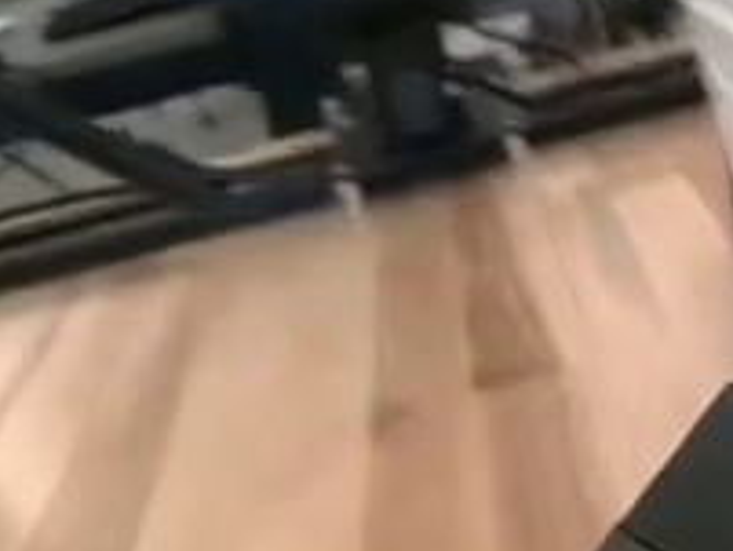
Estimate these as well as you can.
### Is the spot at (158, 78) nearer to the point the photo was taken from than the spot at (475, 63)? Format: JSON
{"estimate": false}

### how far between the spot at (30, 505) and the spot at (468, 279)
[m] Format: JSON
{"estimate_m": 0.199}

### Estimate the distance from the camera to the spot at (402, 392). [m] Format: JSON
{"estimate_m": 0.475}

